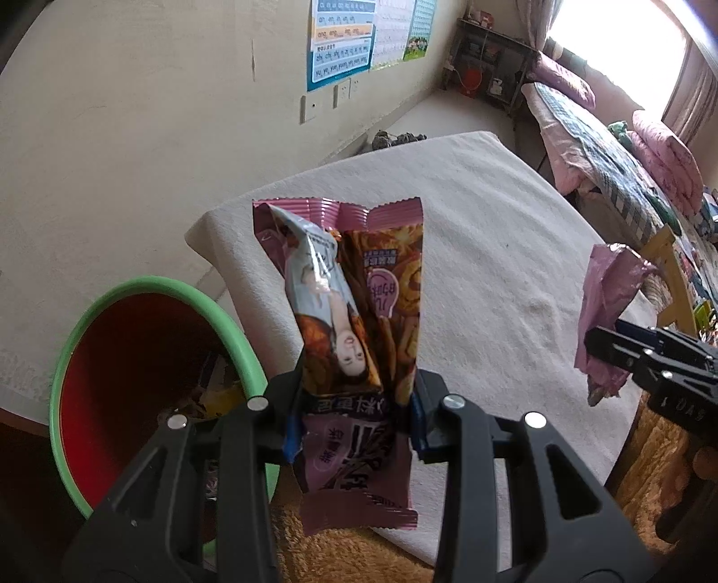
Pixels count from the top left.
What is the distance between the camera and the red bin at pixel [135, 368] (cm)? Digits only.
23.2
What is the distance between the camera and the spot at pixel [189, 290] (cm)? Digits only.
18.3
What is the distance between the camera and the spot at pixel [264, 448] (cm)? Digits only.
6.3
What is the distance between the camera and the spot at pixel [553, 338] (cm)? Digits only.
24.1
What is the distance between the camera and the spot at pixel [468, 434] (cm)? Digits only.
6.3
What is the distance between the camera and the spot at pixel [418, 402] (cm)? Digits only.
8.1
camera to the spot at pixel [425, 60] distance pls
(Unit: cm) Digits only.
124.4
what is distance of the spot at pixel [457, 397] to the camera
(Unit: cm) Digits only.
7.9
